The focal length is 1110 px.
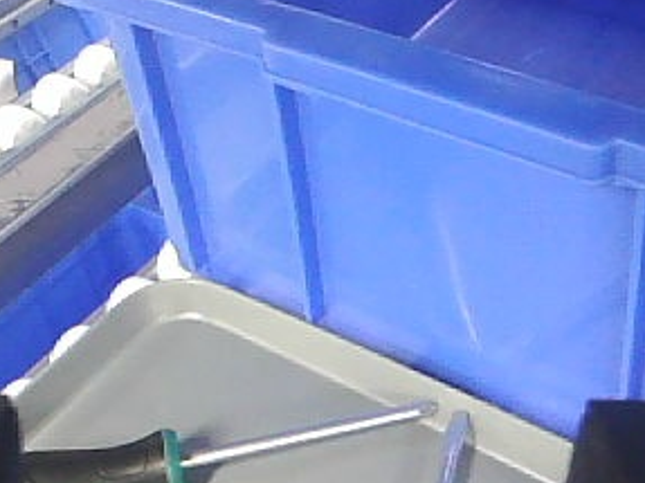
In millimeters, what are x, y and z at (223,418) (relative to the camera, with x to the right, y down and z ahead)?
(-41, 73, 460)

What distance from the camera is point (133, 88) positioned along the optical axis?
0.455 meters

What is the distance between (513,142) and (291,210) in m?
0.130

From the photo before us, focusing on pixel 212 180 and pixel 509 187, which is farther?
pixel 212 180

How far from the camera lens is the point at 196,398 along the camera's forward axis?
46.9cm

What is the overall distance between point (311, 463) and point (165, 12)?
182mm

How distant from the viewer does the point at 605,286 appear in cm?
35.9

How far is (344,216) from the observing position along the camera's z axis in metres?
0.423

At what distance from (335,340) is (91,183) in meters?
0.176

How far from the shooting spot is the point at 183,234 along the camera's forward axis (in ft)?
1.623

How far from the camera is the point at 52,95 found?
0.656m

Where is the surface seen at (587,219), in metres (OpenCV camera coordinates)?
(0.081, -0.007, 0.342)

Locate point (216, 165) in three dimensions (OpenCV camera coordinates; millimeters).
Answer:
(-43, -31, 453)

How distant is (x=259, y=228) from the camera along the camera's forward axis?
464mm

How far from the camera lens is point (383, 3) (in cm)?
60.4

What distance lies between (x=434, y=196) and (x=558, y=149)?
76 mm

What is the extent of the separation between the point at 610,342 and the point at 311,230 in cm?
12.5

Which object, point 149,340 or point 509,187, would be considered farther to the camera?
point 149,340

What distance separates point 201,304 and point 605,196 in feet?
0.734

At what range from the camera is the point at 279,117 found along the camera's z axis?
39.4 centimetres
